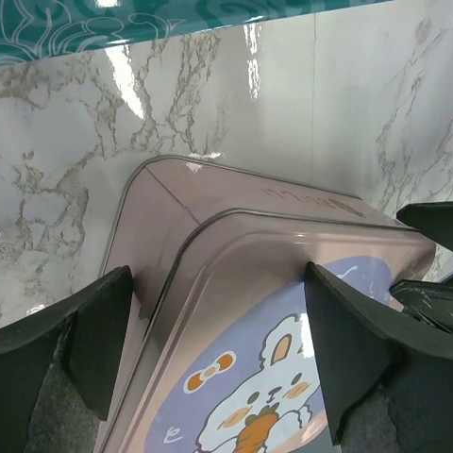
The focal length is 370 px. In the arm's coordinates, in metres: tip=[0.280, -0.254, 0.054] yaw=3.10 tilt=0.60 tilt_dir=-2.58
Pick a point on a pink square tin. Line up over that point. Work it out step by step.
Pink square tin: at (216, 241)
Going straight down, the gripper lands at: (216, 274)
Error right in the picture ≈ -0.008 m
Error up in the picture ≈ 0.027 m
Picture right, in the arm's axes = (cos(yaw), sin(yaw)) = (cos(3.10), sin(3.10)) = (-0.999, 0.042)
Picture up, in the arm's axes = (-sin(yaw), cos(yaw)) = (-0.042, -0.999)
Move = error right * picture right + error up * picture up = -0.008 * (-0.999, 0.042) + 0.027 * (-0.042, -0.999) = (0.007, -0.027) m
Goal = tip + move = (0.280, -0.254) + (0.007, -0.027) = (0.287, -0.281) m
Distance to move = sqrt(0.007^2 + (-0.027)^2) = 0.028 m
Lined up already (within 0.02 m)? 0.028 >= 0.02, so no
